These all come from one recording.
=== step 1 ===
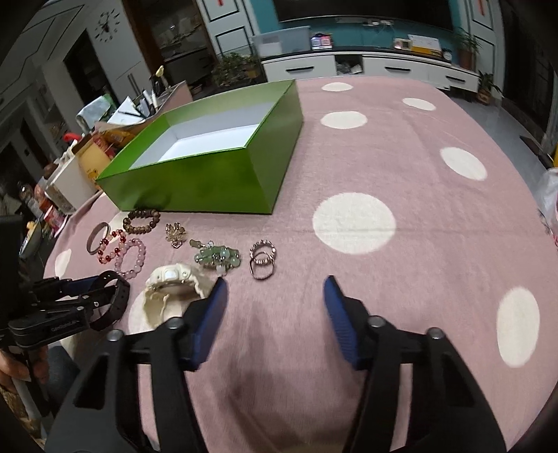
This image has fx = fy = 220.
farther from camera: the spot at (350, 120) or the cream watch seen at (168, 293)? spot at (350, 120)
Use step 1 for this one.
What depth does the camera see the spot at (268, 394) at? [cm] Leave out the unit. 10.7
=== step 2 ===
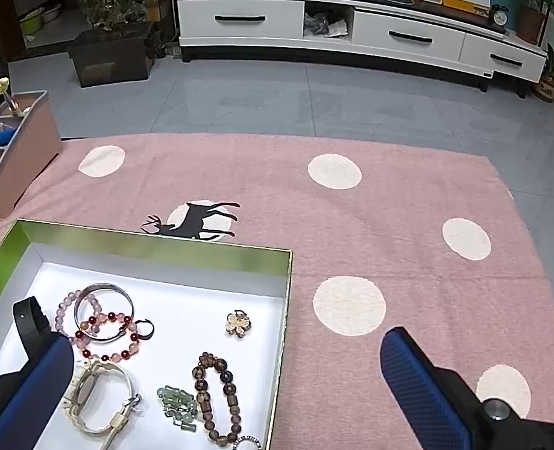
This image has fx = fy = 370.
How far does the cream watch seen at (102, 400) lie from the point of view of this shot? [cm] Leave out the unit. 26.7
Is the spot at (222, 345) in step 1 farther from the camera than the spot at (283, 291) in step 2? No.
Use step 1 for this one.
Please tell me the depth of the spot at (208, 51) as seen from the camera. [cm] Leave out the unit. 281.8
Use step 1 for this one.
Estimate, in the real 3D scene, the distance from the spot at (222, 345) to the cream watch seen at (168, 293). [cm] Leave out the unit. 6.3
